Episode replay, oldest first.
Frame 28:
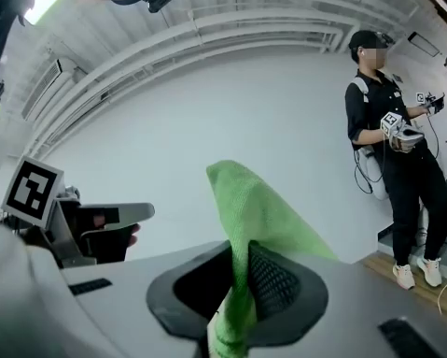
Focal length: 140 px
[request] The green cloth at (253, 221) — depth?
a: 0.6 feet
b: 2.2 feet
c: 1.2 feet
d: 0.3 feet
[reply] d
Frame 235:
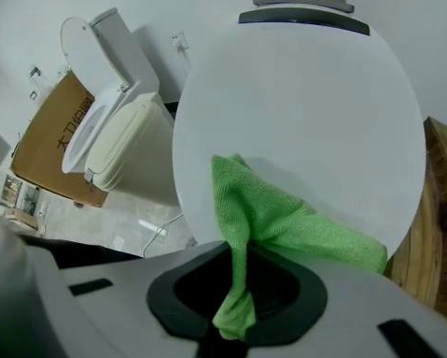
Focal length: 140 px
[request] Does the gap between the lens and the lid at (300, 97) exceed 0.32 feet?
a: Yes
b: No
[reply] a
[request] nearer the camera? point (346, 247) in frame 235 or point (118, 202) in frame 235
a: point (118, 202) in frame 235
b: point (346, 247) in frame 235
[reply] b
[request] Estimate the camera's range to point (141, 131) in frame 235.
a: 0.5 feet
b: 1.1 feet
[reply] b
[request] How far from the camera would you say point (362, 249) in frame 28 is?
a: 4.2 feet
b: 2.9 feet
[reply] b
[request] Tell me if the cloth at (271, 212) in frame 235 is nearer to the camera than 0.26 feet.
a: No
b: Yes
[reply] a
